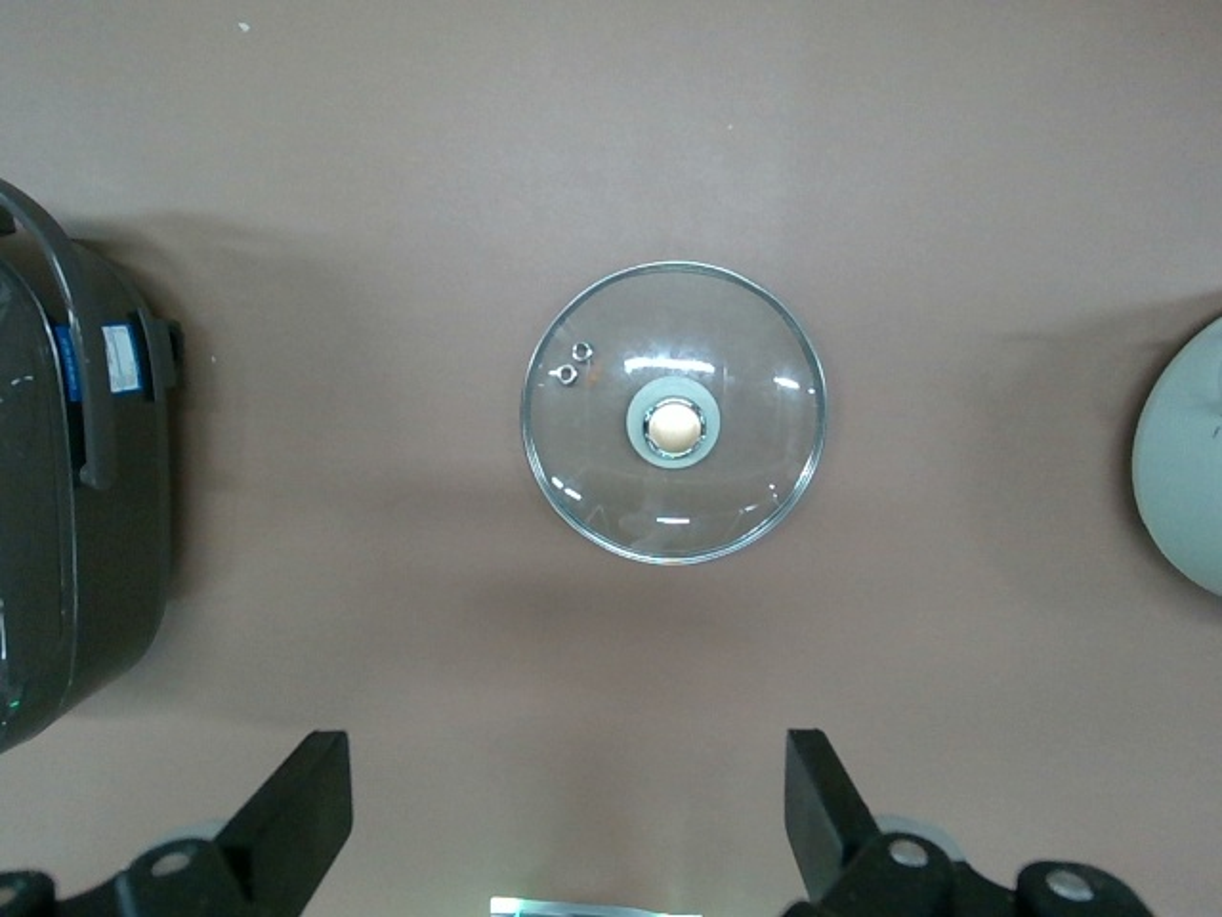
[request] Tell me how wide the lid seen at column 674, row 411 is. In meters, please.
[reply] Approximately 0.241 m.
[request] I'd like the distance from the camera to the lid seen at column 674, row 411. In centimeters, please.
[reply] I'd say 55.2 cm.
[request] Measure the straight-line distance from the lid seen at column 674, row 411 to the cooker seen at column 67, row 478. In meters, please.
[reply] About 0.396 m.
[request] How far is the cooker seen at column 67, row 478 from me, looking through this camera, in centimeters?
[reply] It's 44.9 cm away.
